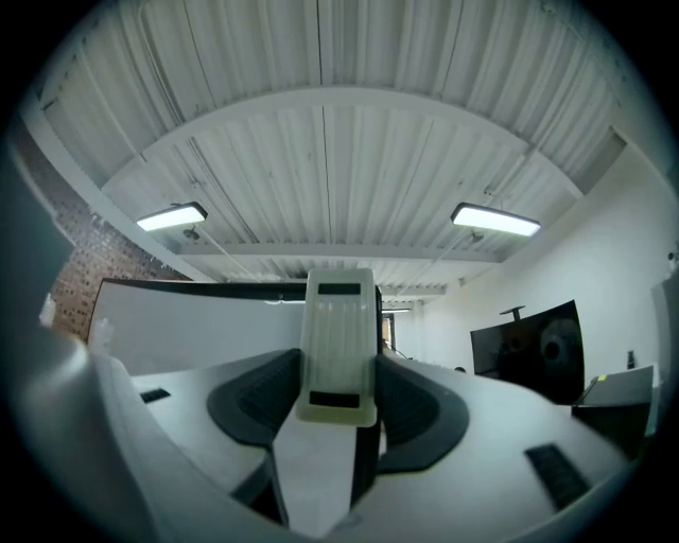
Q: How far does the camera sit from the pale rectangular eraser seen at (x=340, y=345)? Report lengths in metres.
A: 0.101 metres
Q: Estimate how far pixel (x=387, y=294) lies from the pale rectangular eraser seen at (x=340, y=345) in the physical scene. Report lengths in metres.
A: 3.746 metres
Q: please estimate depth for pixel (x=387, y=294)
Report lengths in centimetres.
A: 359.1 centimetres
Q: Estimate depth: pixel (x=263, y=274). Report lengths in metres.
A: 3.383 metres
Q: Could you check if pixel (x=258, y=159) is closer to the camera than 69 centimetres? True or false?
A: False
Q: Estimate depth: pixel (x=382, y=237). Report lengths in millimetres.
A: 2061 millimetres
